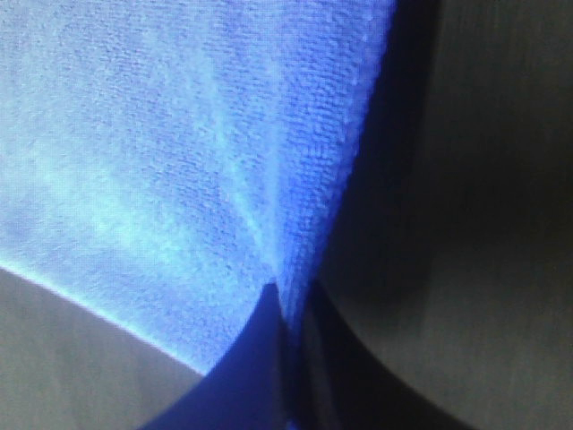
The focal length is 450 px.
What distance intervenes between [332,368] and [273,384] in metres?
0.011

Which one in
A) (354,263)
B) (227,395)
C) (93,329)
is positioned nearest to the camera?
(227,395)

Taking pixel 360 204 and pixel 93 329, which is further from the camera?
pixel 93 329

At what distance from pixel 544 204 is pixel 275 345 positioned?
69 millimetres

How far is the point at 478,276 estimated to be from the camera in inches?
4.64

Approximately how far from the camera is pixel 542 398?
0.123 meters

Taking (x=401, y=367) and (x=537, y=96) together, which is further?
(x=401, y=367)

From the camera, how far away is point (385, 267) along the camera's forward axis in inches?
5.07

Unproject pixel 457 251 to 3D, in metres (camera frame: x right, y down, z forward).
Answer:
(0.045, 0.013, 0.117)

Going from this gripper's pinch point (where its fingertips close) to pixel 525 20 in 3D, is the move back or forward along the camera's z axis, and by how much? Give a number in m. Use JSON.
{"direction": "back", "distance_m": 0.029}

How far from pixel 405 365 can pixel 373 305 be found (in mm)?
23

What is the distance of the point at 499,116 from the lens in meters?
0.101

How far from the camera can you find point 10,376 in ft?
0.994

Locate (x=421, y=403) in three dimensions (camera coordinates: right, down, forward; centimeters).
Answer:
(2.0, 3.0, 6.6)

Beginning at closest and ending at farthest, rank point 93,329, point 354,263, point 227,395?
point 227,395 < point 354,263 < point 93,329

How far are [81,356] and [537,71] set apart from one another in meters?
0.246

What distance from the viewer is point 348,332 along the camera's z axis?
0.090 meters

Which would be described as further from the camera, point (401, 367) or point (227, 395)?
point (401, 367)

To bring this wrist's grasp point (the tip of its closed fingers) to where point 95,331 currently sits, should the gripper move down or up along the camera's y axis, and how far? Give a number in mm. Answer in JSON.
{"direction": "down", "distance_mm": 35}

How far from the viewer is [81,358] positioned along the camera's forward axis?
0.799ft

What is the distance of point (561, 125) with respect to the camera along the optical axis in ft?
0.314

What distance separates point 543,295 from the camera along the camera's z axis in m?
0.112

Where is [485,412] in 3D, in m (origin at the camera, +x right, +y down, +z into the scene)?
(0.059, 0.063, 0.133)

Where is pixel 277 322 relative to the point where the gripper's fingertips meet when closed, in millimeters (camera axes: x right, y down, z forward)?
(-2, -5, -26)

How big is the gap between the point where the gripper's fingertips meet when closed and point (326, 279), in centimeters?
2.3

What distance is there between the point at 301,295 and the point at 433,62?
2.44 inches
